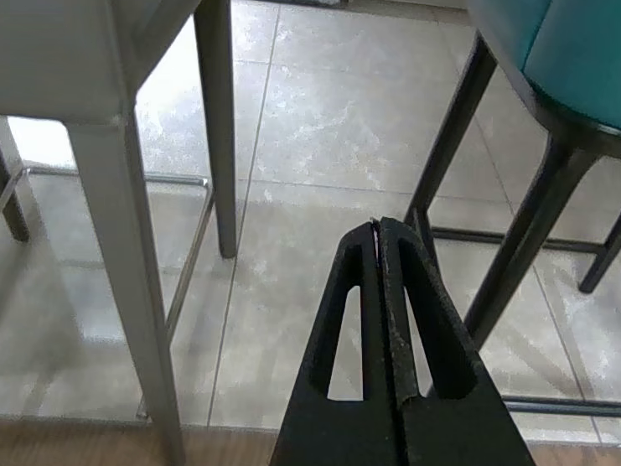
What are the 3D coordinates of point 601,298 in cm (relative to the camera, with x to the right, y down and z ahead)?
(59.4, 13.4, 106.0)

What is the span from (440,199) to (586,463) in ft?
2.145

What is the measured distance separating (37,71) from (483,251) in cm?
95.3

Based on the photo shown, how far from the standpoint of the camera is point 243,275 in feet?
3.365

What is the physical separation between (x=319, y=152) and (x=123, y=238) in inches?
36.99

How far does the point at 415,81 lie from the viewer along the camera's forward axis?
170.7 centimetres

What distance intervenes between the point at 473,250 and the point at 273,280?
0.437 m

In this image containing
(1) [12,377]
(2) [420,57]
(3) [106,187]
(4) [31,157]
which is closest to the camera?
(3) [106,187]

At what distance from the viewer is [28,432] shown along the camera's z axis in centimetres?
76.7

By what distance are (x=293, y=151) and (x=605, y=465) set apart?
0.940 meters

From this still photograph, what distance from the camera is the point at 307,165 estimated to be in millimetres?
1318

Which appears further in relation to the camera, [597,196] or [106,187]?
[597,196]

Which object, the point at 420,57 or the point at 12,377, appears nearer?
the point at 12,377

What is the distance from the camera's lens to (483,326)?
616 millimetres

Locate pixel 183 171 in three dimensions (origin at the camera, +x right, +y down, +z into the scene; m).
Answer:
(-0.287, -0.140, 1.256)

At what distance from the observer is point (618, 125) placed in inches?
16.51

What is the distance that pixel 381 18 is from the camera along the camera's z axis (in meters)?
2.083

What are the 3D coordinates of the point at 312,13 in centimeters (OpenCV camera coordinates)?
(1.1, -82.6, 206.5)

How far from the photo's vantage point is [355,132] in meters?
1.452

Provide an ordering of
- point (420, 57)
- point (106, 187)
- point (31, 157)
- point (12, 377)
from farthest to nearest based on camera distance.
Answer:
1. point (420, 57)
2. point (31, 157)
3. point (12, 377)
4. point (106, 187)

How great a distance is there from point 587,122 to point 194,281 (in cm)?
74.3

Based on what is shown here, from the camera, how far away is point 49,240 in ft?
3.455

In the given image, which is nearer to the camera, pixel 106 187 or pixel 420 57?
pixel 106 187
